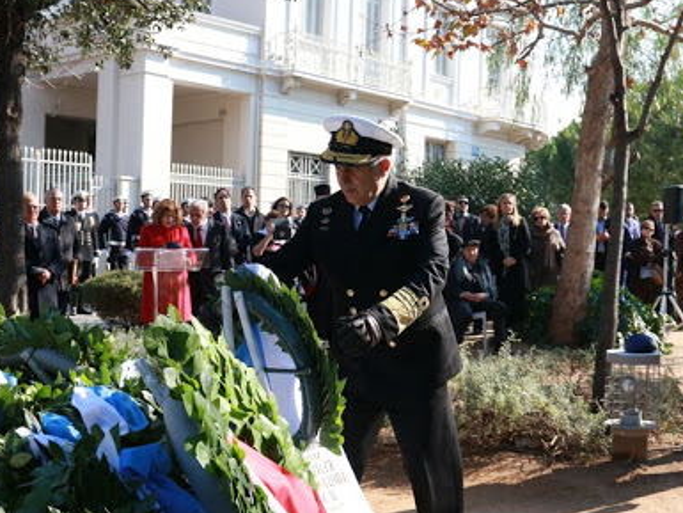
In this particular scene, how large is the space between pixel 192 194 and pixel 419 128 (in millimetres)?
8661

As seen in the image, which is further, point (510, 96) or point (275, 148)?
point (510, 96)

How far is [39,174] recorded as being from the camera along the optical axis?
20835 millimetres

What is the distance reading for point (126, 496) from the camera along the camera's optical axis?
232cm

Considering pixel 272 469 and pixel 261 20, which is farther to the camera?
pixel 261 20

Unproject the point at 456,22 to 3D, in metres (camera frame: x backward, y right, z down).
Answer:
(-11.09, 1.26, -2.54)

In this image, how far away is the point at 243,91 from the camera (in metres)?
26.5

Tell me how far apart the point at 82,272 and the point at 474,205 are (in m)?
9.38

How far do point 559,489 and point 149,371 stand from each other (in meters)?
4.67

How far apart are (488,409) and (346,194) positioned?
340 cm

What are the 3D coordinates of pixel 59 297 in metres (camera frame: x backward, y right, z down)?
(-13.40, -3.63, 0.53)

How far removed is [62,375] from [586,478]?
184 inches

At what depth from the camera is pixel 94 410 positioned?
251cm

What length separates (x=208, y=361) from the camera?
107 inches

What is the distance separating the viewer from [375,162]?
4356mm

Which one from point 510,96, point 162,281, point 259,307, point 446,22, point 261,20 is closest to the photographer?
point 259,307

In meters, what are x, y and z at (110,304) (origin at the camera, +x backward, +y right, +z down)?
(-12.23, -2.72, 0.57)

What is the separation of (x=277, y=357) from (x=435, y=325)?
1.07 m

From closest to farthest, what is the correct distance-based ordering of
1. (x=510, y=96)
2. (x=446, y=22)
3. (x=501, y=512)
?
(x=501, y=512) → (x=446, y=22) → (x=510, y=96)

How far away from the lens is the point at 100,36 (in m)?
11.4

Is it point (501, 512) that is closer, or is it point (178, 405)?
point (178, 405)

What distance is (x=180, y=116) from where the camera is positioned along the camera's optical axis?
29191 mm

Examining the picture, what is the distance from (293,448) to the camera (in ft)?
9.02
